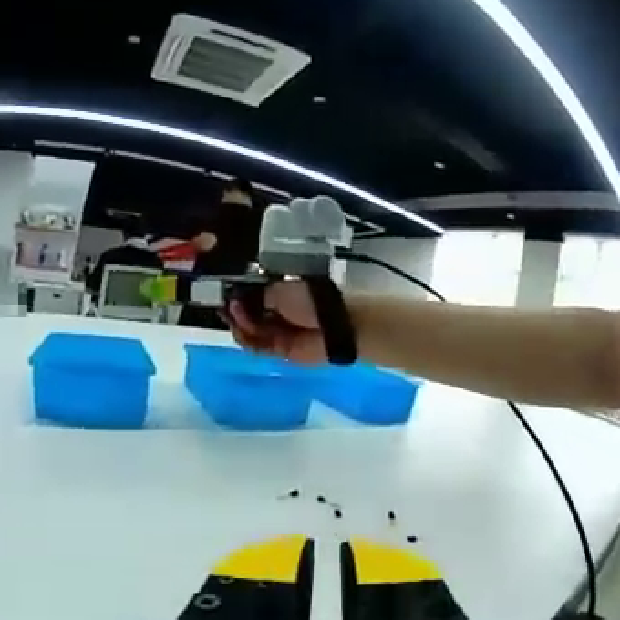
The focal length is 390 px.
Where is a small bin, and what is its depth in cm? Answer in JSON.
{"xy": [363, 392], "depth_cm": 47.3}
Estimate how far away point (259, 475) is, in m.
0.28
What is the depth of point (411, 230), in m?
5.00
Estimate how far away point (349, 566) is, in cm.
9.4
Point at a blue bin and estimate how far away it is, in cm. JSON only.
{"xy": [92, 380], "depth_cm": 29.3}
